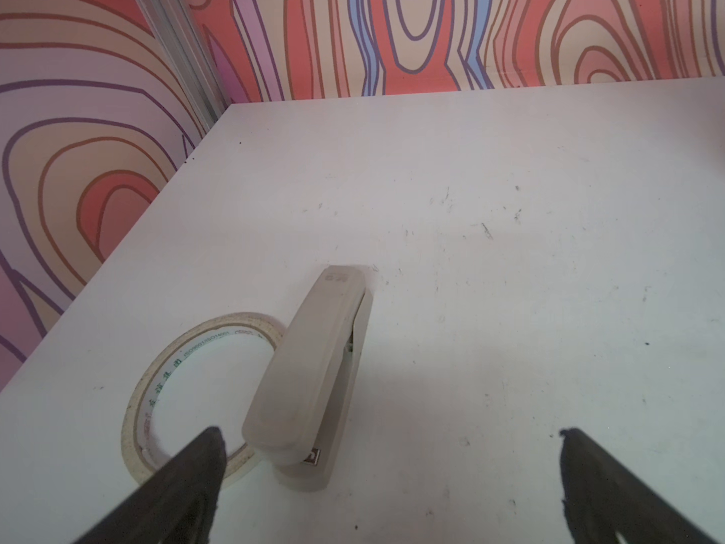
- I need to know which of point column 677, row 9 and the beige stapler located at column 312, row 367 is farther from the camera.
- point column 677, row 9
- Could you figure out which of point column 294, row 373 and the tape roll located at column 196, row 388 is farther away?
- the tape roll located at column 196, row 388
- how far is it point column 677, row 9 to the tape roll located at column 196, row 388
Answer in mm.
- 528 mm
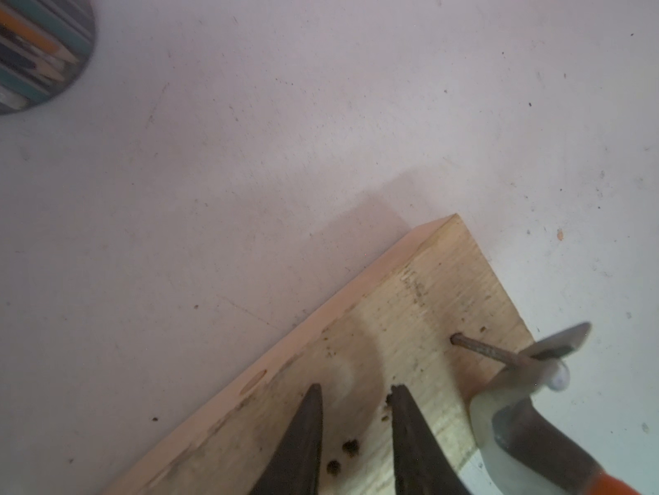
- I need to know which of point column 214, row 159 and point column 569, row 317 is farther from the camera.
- point column 569, row 317
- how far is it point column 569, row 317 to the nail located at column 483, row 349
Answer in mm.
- 112 mm
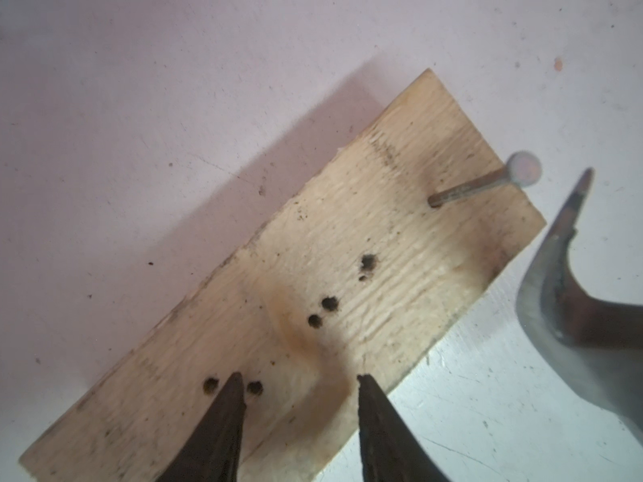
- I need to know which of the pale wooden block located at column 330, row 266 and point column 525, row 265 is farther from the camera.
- point column 525, row 265
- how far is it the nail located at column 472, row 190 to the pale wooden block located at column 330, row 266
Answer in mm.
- 57 mm
